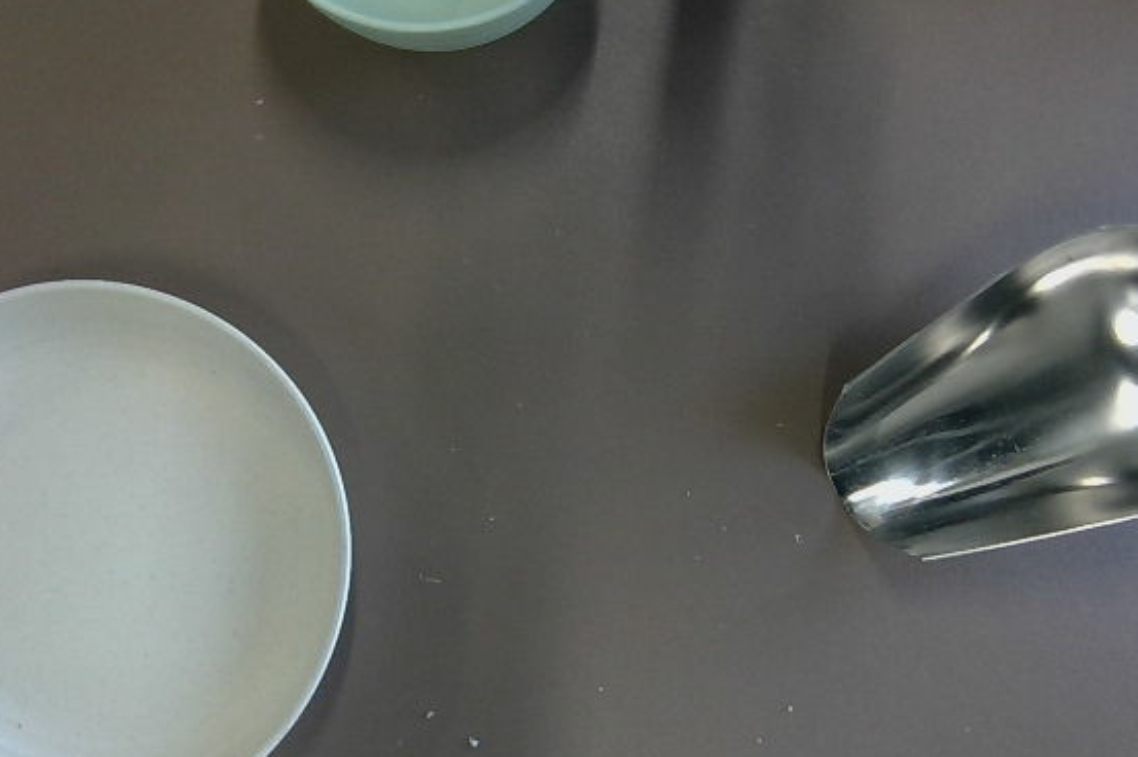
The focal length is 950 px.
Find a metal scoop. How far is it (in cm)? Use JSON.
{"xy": [1052, 408], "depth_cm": 33.5}
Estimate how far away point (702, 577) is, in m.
0.357
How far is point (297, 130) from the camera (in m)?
0.377
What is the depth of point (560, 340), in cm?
36.6
